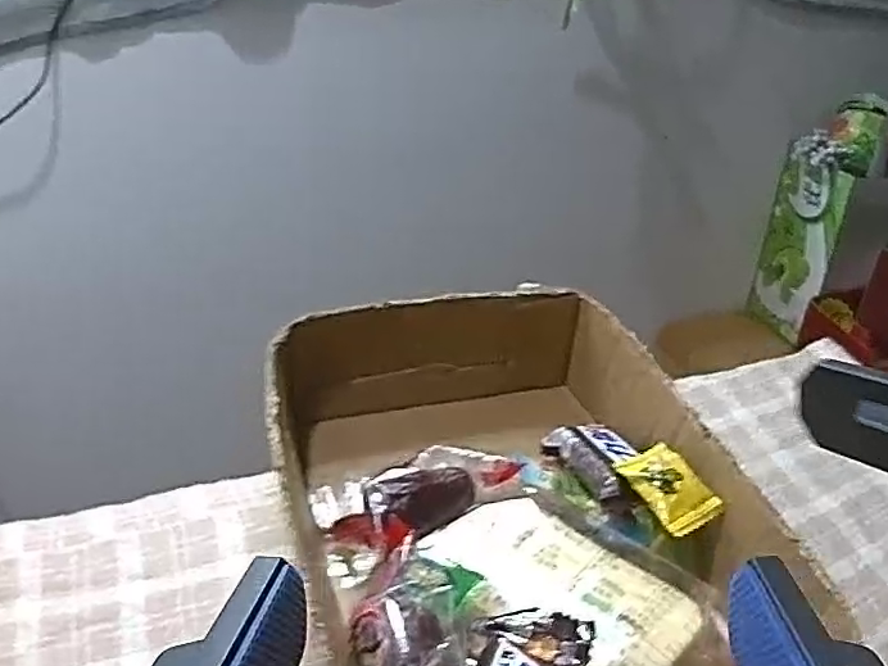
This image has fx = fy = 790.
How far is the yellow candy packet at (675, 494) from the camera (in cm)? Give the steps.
Actual size ≈ 4.0 cm
Opposite edges: (642, 454), (703, 526)
Size in the image = sqrt((703 - 642)^2 + (526 - 454)^2) = 94 px
Depth = focal length * actual size / size in the image = 790 * 4.0 / 94 = 33.6 cm
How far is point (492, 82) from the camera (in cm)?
70.2
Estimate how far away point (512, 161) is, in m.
0.757
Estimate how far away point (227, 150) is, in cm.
63.5
